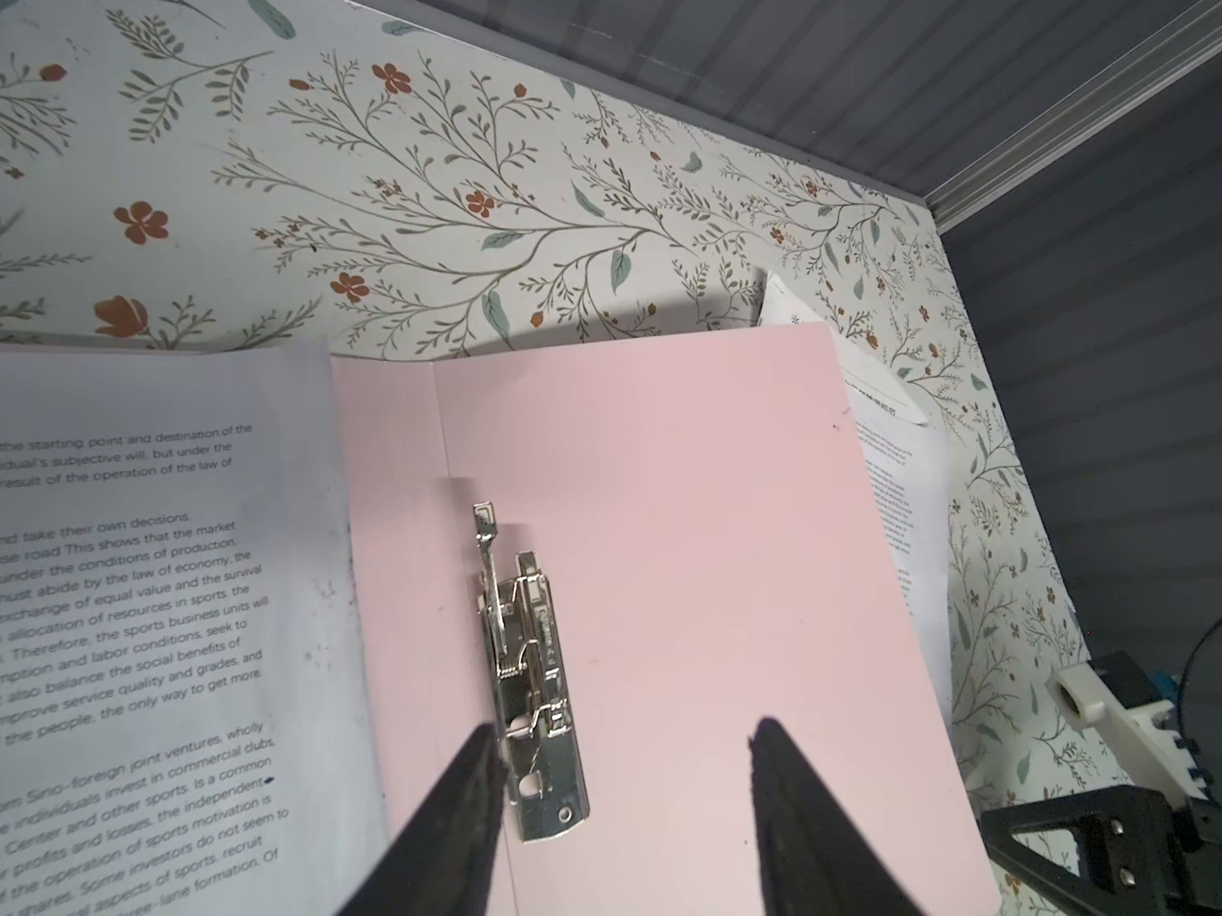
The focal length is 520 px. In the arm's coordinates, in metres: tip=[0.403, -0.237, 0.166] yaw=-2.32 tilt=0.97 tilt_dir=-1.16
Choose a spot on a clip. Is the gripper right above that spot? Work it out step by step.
Clip: pixel (526, 671)
Spot straight below the gripper: (439, 717)
Error right in the picture ≈ 0.032 m
Error up in the picture ≈ 0.017 m
Picture right, in the arm's axes = (cos(yaw), sin(yaw)) = (cos(-2.32), sin(-2.32)) = (-0.681, -0.732)
Picture up, in the arm's axes = (-sin(yaw), cos(yaw)) = (0.732, -0.681)
Move = error right · picture right + error up · picture up = 0.032 · (-0.681, -0.732) + 0.017 · (0.732, -0.681) = (-0.009, -0.035) m
New position = tip + move = (0.403, -0.237) + (-0.009, -0.035) = (0.394, -0.272) m
Distance to move = √((-0.009)² + (-0.035)²) = 0.036 m
Lined up (within 0.02 m)? 0.036 ≥ 0.02, so no
